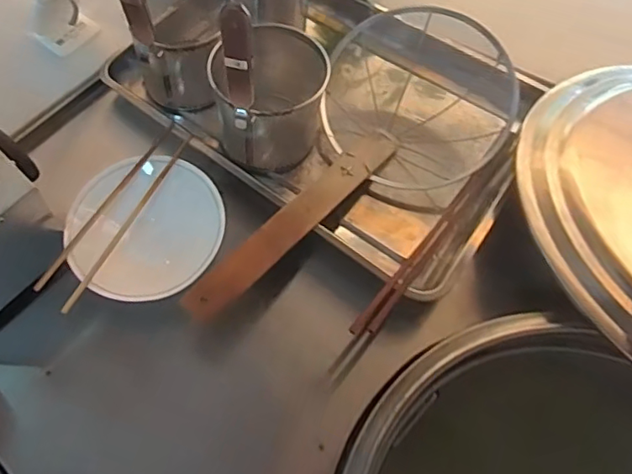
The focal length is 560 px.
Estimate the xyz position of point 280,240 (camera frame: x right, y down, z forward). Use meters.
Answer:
(-0.046, 0.001, 0.662)

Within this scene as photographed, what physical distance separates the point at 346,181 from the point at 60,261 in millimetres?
365

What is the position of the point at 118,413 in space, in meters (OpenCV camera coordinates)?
(-0.243, 0.210, 0.691)

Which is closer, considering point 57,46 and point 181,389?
point 181,389

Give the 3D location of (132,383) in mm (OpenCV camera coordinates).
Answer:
(-232, 178, 704)

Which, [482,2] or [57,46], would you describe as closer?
[57,46]

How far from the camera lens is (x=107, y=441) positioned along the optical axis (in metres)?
0.678

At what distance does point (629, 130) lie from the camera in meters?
0.771

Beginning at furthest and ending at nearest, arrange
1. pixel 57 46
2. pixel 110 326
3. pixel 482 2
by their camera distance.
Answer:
1. pixel 482 2
2. pixel 57 46
3. pixel 110 326

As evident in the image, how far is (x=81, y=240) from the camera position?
0.641m

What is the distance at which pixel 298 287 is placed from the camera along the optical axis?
781 mm

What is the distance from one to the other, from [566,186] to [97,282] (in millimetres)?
549

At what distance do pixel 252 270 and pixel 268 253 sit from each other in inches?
1.11

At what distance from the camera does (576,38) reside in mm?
1516

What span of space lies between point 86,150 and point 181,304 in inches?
15.09

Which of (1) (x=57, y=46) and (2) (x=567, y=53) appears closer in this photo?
(1) (x=57, y=46)

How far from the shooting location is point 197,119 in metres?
0.856

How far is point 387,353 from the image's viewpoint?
2.590 ft

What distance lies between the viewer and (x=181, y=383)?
0.723 m

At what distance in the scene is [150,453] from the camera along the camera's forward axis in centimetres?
69.4

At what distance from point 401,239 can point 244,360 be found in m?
0.256

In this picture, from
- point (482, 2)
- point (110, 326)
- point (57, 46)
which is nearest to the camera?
point (110, 326)

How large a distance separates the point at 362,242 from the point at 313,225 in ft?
0.301
